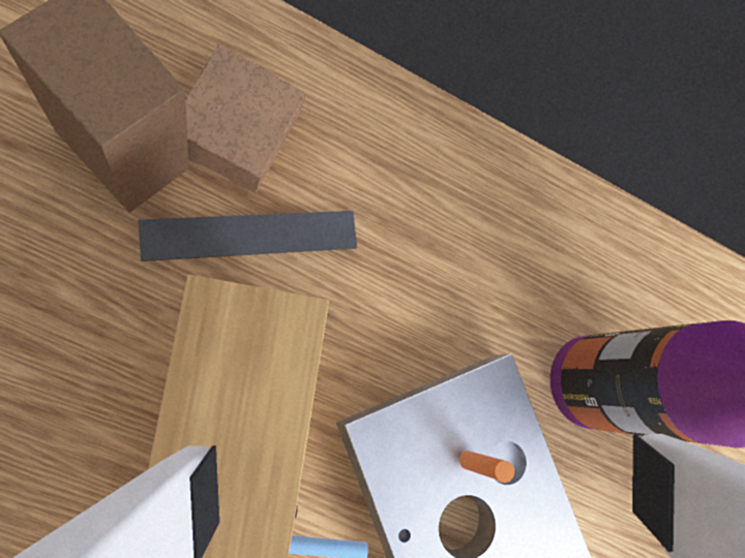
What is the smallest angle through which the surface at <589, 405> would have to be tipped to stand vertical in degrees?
0
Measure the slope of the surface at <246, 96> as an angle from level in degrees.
0
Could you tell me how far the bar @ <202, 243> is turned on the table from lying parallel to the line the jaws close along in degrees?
5
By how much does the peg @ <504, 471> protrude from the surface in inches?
2.1
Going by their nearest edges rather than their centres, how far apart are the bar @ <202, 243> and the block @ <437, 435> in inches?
4.2
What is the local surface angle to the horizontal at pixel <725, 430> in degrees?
60
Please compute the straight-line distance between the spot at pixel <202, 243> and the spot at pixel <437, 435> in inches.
7.8
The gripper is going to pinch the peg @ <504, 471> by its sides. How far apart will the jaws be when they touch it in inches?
0.5
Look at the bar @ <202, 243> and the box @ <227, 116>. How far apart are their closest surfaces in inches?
0.6
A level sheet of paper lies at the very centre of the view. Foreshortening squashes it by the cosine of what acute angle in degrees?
17
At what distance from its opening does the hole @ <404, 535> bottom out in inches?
0.4
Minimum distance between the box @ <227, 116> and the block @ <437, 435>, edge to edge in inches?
6.4
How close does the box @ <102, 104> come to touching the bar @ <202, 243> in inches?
0.3
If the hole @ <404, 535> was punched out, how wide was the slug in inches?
0.3
